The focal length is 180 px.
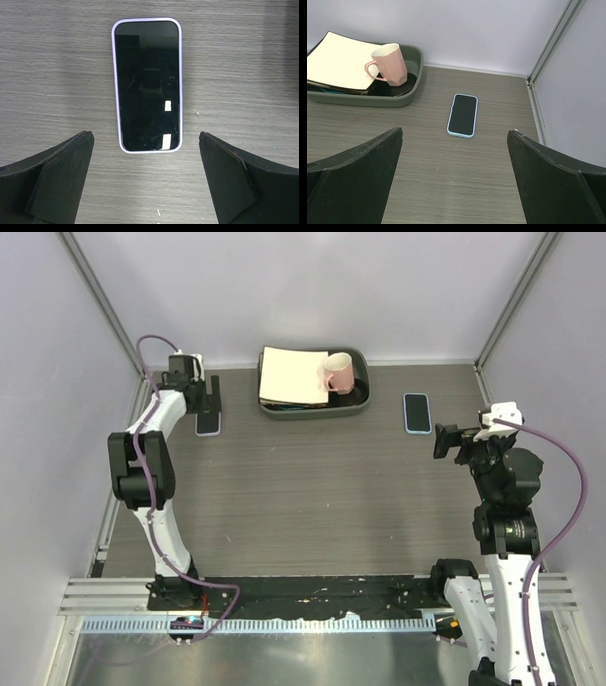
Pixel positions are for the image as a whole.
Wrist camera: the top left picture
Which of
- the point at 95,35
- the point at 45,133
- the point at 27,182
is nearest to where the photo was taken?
the point at 27,182

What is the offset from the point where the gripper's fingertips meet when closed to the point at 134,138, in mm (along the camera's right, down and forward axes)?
(-15, 13, 69)

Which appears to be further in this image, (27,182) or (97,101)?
(97,101)

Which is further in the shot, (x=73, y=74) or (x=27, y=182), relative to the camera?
(x=73, y=74)

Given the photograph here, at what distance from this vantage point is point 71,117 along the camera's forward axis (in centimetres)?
22.7

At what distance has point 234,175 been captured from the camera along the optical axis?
0.090 metres

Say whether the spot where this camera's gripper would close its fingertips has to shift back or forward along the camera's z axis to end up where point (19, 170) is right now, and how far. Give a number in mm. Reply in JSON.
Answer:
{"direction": "back", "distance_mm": 79}

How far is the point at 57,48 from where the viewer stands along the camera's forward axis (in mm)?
213

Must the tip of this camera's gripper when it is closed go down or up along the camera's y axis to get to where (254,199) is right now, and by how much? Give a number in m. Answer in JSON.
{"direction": "down", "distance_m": 0.017}

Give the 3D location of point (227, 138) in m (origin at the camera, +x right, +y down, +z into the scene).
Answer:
(0.096, 0.032, 0.228)

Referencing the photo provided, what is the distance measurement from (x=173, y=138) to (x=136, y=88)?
72mm

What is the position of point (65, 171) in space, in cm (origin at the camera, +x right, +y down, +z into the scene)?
(-4.6, 3.2, 9.9)

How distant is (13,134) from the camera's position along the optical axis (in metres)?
0.232

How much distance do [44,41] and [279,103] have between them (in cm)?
28.8

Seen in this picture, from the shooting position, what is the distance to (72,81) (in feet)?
0.718

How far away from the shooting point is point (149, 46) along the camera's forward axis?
202mm

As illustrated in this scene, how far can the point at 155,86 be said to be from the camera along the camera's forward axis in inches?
8.26

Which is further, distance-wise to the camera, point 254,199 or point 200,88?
point 200,88

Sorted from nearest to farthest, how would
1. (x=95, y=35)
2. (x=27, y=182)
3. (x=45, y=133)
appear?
(x=27, y=182) → (x=95, y=35) → (x=45, y=133)

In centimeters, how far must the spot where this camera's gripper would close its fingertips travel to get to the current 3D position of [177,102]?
7.8

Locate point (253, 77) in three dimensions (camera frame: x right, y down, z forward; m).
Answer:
(0.121, -0.042, 0.214)

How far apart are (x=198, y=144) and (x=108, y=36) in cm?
16.9

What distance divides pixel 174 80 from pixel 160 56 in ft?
0.101

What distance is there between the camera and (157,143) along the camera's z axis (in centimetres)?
21.8

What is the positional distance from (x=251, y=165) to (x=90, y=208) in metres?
0.236

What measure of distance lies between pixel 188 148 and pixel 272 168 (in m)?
0.160

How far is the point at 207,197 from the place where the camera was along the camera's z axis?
0.242m
